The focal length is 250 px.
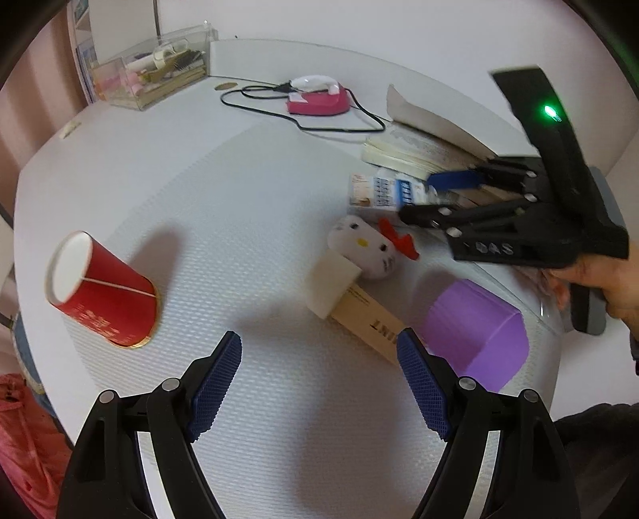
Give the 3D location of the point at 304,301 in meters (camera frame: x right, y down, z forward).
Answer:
(-0.010, 0.020, 0.181)

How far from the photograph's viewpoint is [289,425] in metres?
0.14

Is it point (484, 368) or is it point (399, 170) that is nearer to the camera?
point (484, 368)

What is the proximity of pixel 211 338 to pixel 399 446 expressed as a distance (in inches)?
6.20

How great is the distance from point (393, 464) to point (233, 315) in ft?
0.53

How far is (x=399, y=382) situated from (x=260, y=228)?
0.548 ft

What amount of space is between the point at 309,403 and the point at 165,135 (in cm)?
39.3

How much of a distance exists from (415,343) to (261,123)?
331 millimetres

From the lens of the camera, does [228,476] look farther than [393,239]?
No

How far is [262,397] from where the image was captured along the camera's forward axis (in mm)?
147

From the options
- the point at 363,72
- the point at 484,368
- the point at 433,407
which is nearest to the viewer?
the point at 433,407

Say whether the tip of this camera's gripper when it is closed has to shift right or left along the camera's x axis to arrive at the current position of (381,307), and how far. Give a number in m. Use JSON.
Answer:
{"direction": "right", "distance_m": 0.044}

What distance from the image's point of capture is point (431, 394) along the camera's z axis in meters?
0.07

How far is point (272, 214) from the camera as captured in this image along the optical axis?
0.21 meters

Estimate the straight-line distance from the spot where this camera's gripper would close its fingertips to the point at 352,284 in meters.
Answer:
0.04

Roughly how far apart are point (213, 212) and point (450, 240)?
0.20 meters

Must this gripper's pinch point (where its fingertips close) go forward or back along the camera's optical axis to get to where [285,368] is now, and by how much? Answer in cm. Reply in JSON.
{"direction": "forward", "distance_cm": 2.7}

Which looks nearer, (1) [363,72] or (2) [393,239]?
(2) [393,239]

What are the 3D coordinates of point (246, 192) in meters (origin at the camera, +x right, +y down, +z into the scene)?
(-0.070, -0.081, 0.226)

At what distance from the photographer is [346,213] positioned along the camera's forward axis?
0.22 metres

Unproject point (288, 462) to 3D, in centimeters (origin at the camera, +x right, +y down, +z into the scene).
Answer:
(-1.9, 12.5, 12.8)

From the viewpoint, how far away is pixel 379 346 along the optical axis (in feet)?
0.51

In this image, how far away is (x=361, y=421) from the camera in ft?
0.47

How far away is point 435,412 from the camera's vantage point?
0.07 meters

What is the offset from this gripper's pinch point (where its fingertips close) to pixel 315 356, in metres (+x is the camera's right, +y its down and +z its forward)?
(-0.001, 0.022, 0.033)

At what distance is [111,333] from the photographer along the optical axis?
12.3cm

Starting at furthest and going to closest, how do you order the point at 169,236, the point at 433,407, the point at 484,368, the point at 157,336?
the point at 169,236
the point at 157,336
the point at 484,368
the point at 433,407
